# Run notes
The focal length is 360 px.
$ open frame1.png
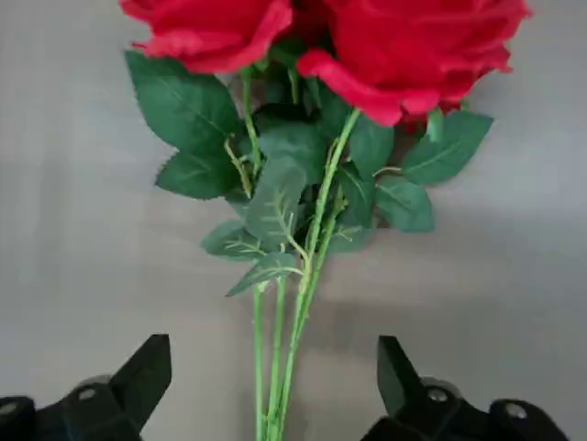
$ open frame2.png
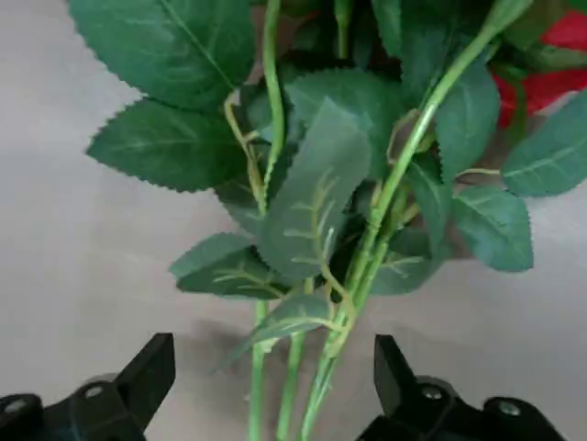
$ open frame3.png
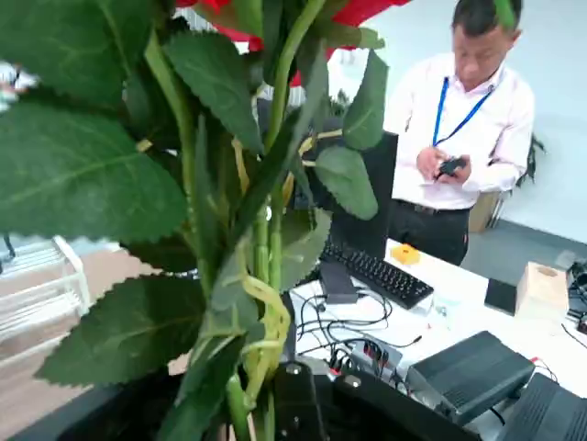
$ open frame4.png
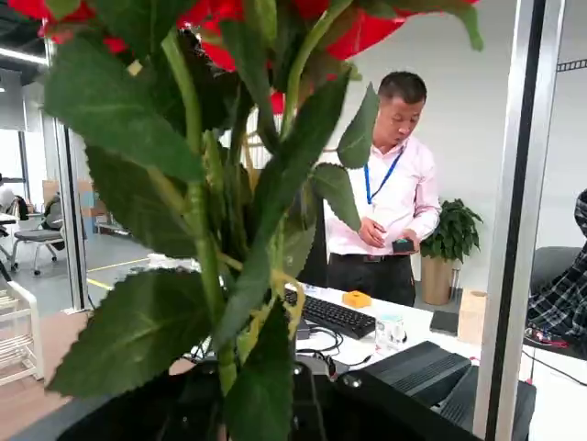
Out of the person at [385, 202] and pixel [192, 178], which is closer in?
Pixel [192, 178] is the nearer one.
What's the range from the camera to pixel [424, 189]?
Its depth is about 140.9 centimetres.
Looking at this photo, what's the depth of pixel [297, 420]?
Roughly 7.9 centimetres.
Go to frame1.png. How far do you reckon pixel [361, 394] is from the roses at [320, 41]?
24.1 centimetres or so.
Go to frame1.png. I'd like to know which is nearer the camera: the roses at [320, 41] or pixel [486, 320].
The roses at [320, 41], it seems.
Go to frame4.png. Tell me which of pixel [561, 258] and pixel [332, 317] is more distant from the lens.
Probably pixel [561, 258].
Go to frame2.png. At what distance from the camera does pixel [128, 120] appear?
Close to 9.0 centimetres.
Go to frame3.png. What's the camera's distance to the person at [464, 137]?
It's about 111.4 centimetres away.
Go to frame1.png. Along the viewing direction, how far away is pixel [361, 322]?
It's 26.2 centimetres away.
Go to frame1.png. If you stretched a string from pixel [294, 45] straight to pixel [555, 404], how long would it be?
I get 30.3 centimetres.
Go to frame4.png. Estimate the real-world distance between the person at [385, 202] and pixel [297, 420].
roughly 137.4 centimetres
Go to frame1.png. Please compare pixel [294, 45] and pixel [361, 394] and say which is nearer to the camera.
Should be pixel [294, 45].
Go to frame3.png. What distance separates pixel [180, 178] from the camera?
Estimated at 7.9 centimetres.
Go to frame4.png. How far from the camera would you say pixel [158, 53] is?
Maybe 7.9 centimetres.
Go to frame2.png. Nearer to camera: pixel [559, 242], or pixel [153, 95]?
That's pixel [153, 95].
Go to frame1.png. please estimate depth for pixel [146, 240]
Roughly 26.7 centimetres from the viewpoint.
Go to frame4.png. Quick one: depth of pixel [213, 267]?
Close to 8.8 centimetres.
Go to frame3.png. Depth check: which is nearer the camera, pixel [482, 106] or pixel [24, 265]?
That would be pixel [24, 265].
